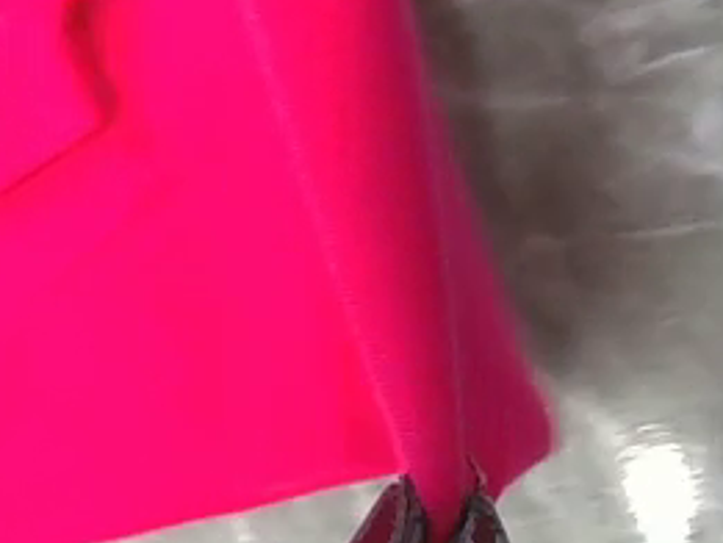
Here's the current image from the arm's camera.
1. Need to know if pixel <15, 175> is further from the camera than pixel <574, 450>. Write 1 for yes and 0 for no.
1
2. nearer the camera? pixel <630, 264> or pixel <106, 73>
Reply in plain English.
Pixel <630, 264>, it seems.
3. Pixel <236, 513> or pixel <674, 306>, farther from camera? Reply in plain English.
Farther: pixel <236, 513>
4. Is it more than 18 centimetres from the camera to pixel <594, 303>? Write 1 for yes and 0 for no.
1
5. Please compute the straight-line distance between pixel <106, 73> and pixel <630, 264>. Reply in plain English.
They're about 16.4 centimetres apart.
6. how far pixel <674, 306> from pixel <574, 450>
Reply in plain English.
It's about 4.5 centimetres.
